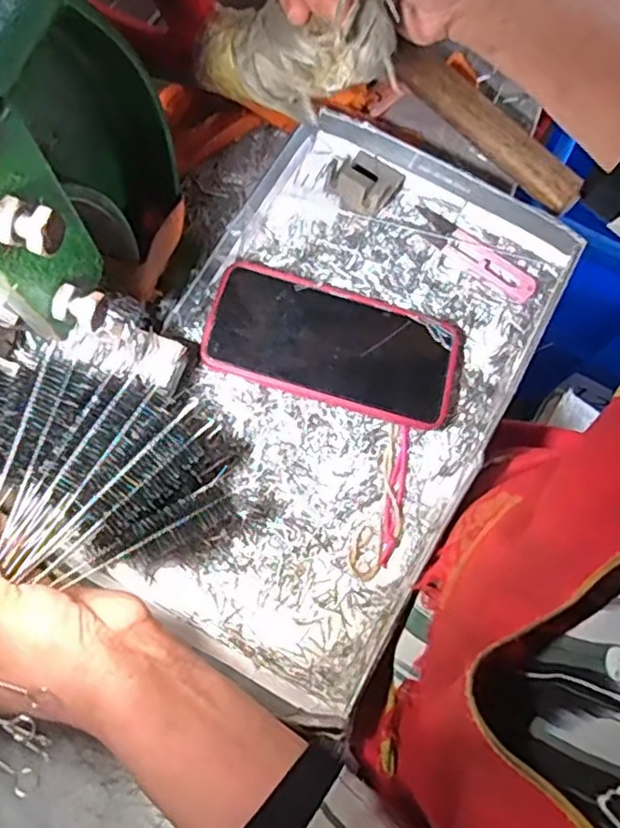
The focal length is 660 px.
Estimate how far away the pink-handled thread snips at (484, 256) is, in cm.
46.8
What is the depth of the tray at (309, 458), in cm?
42.8
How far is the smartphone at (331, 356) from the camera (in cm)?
42.8
